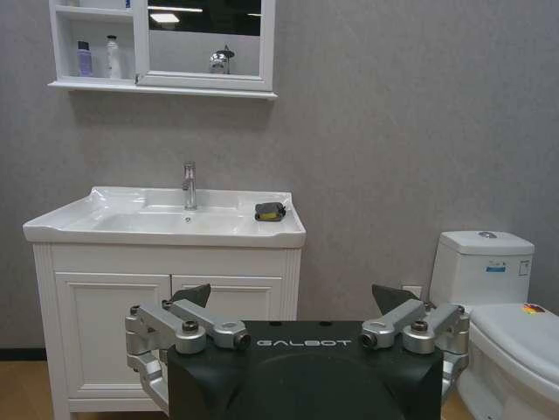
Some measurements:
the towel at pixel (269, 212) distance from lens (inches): 49.2
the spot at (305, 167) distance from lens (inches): 55.9
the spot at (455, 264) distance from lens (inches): 53.8
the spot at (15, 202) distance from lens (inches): 54.4
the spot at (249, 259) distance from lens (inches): 39.7
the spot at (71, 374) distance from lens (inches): 42.1
